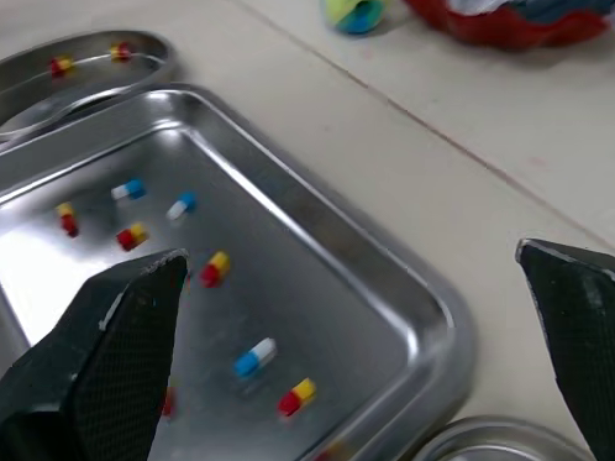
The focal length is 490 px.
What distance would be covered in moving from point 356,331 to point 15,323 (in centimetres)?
18.4

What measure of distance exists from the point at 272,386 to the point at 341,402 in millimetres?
34

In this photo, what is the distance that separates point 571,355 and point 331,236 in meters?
0.21

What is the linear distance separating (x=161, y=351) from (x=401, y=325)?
0.605 ft

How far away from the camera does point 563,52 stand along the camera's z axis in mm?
419

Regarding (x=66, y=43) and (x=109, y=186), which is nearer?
(x=109, y=186)

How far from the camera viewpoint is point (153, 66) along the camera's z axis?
424mm

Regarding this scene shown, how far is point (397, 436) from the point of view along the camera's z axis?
7.69 inches

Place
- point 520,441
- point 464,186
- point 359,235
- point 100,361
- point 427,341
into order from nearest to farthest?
point 100,361
point 520,441
point 427,341
point 359,235
point 464,186

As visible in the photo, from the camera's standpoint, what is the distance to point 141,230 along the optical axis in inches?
11.86

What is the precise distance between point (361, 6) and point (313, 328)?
0.30 m

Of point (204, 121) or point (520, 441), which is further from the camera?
point (204, 121)

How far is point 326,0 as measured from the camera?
0.43 metres

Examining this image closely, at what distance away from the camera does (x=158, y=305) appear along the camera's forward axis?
0.278ft

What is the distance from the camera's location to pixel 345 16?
16.81 inches

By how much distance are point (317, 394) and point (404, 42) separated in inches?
13.27

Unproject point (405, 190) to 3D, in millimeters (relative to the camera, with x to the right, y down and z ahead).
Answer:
(64, -26, 315)

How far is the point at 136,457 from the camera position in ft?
0.24

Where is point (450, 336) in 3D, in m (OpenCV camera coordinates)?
(0.067, 0.050, 0.225)

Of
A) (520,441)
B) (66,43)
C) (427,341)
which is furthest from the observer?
(66,43)

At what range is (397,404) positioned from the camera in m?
0.22

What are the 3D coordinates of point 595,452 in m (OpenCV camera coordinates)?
(0.047, 0.036, 0.077)

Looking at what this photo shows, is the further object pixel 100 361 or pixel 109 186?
pixel 109 186
